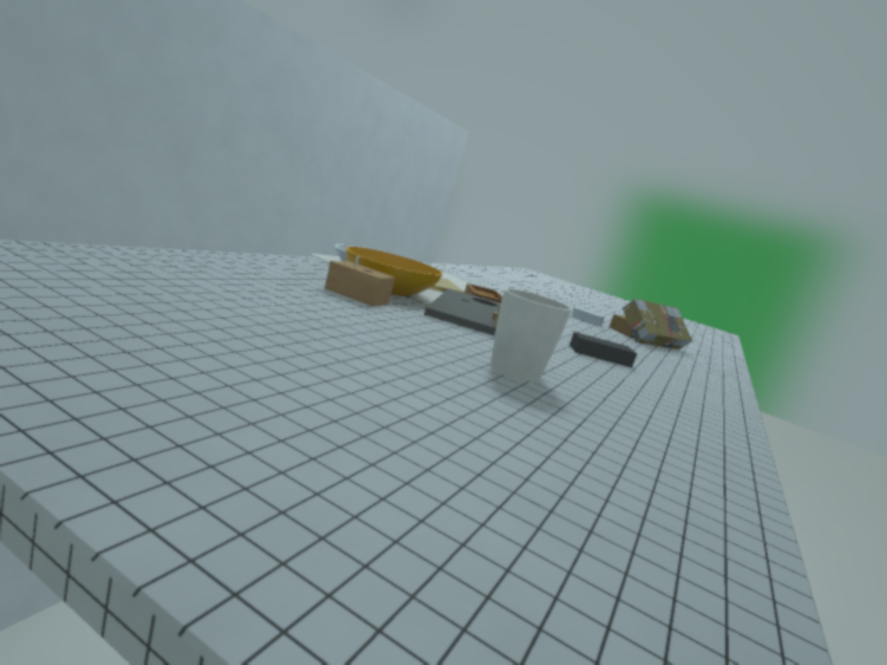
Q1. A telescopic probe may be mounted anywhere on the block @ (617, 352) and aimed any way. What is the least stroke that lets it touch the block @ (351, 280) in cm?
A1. 25.4 centimetres.

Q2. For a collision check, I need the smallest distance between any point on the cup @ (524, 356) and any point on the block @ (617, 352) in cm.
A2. 16.7 centimetres.

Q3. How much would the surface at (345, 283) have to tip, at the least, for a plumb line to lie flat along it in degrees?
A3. 0°.

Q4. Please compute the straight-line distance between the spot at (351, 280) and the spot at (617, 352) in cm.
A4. 35.9 centimetres.

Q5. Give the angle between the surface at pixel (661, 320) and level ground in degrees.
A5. 40°.

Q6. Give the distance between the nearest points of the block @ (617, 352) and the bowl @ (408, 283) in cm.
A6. 19.9 centimetres.

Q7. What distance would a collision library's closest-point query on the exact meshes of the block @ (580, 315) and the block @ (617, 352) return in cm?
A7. 25.0 centimetres.

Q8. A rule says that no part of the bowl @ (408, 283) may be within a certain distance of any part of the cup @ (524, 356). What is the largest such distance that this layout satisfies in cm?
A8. 19.4 centimetres.

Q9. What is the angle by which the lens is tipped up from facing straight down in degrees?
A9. 77°.

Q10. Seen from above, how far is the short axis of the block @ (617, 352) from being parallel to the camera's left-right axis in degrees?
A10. 87°.

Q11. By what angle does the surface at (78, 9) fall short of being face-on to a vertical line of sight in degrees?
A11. 90°.

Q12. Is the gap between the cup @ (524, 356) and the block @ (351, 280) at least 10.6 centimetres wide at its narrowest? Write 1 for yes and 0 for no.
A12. 1

